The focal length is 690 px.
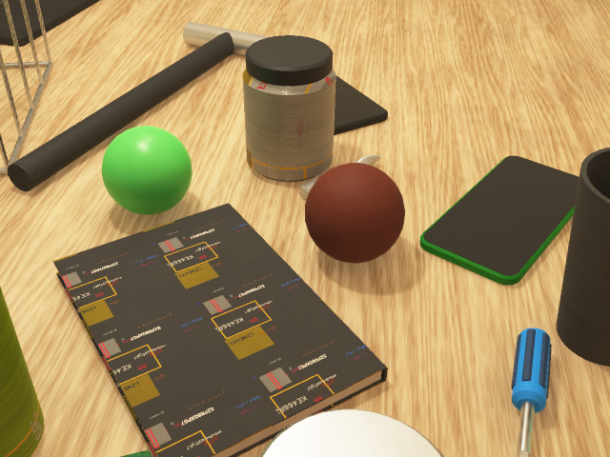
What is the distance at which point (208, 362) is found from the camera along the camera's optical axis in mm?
398

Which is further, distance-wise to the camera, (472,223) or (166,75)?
(166,75)

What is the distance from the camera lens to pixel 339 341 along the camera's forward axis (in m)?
0.412

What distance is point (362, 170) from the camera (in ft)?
1.504

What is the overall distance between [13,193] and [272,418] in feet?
1.035

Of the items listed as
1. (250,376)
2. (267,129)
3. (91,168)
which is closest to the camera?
(250,376)

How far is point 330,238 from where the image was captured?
1.493 feet

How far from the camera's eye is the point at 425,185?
0.572 meters

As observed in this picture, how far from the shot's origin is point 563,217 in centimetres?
52.2

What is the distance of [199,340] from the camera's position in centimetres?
41.2

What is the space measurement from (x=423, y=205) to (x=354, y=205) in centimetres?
12.1

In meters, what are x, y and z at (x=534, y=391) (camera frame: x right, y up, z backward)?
(0.123, -0.088, -0.374)

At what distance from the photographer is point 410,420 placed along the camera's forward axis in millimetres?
380

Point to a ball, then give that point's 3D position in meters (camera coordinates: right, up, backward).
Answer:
(355,212), at (0.032, 0.010, -0.444)

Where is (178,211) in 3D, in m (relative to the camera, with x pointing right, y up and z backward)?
(-0.098, 0.013, -0.539)

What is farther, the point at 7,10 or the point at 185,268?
the point at 7,10

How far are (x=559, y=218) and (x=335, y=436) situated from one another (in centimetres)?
34.4

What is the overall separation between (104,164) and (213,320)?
15.8cm
